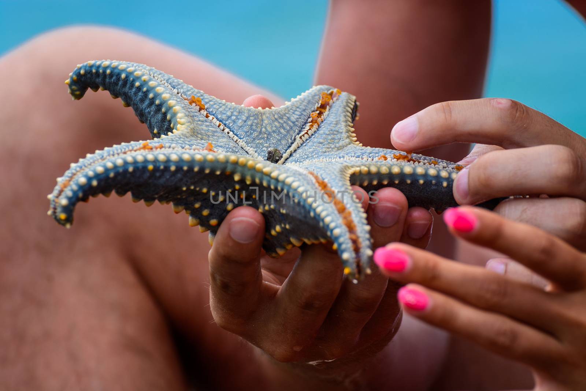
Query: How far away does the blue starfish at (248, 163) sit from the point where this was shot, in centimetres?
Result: 23.0 centimetres
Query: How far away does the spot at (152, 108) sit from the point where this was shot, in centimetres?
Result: 26.3 centimetres
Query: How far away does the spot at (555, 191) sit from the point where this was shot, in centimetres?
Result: 24.1 centimetres
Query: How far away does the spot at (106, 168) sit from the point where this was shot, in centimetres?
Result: 21.8 centimetres
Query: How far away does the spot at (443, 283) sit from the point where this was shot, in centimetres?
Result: 20.4 centimetres
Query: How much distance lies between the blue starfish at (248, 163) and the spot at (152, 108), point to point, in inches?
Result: 2.3 inches
